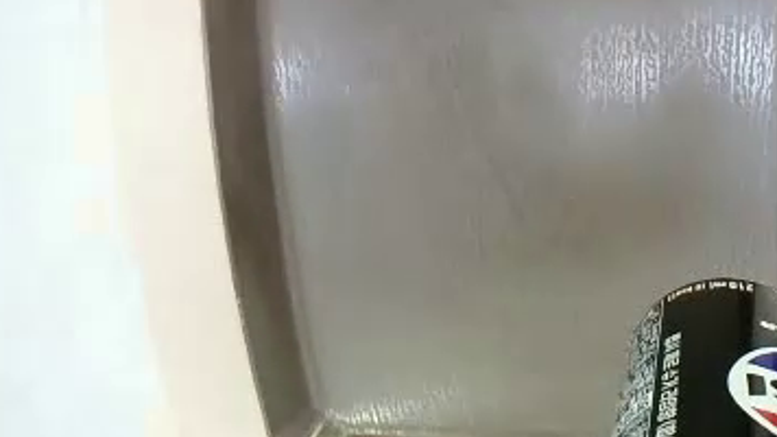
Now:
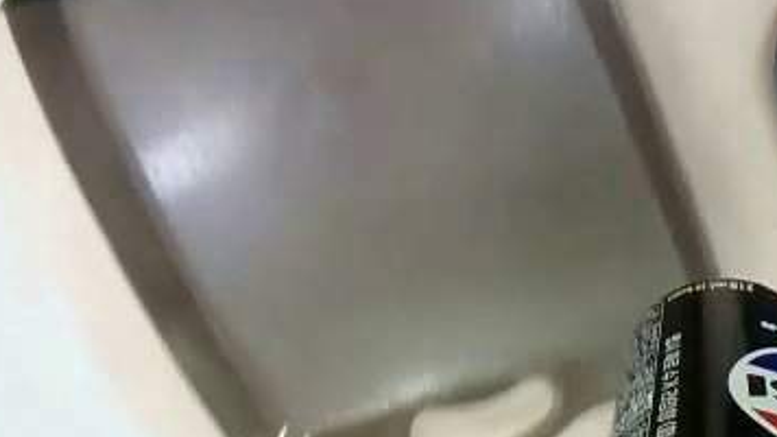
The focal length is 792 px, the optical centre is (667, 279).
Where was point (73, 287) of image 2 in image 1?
[147, 194]
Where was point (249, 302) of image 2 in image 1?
[340, 280]
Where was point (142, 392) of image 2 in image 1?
[179, 325]
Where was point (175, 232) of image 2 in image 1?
[290, 184]
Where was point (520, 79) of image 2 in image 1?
[703, 169]
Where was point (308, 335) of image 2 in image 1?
[389, 333]
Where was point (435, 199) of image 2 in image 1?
[576, 250]
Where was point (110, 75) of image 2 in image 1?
[284, 2]
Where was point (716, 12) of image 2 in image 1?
out of view
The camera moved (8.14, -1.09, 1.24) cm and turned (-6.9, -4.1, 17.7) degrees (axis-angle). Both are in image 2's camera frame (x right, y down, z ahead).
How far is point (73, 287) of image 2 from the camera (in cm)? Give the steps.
Same point in image 1: (147, 194)
Lens distortion: too large to triangulate
Estimated depth ≈ 37.2 cm
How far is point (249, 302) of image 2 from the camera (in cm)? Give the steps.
Same point in image 1: (340, 280)
Lens distortion: too large to triangulate
Estimated depth ≈ 37.6 cm
